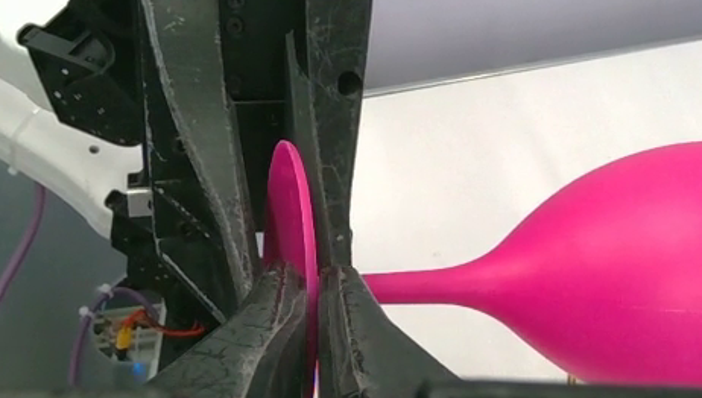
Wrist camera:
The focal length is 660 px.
Which of point 559,330 and point 99,181 is the camera farther from? -> Point 99,181
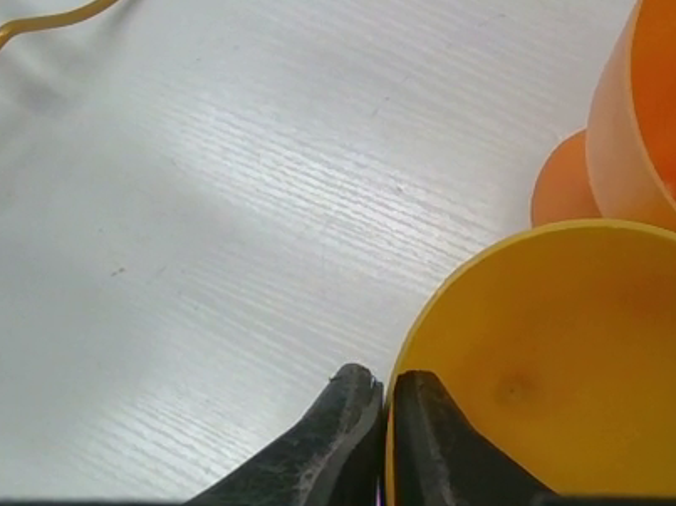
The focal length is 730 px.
Which of point 376,24 and point 644,320 is the camera farther from? -> Point 376,24
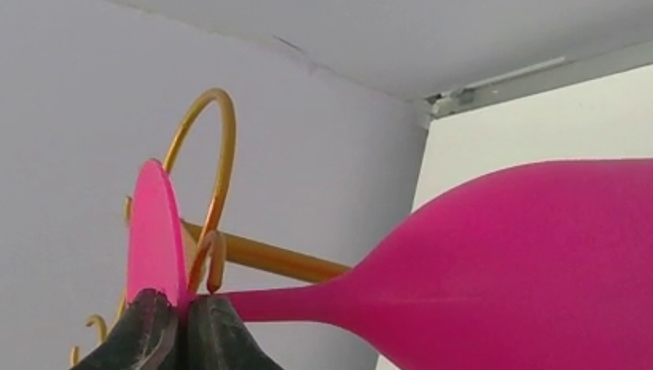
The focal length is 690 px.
Which of point 45,40 and point 402,307 is the camera farther from? -> Point 45,40
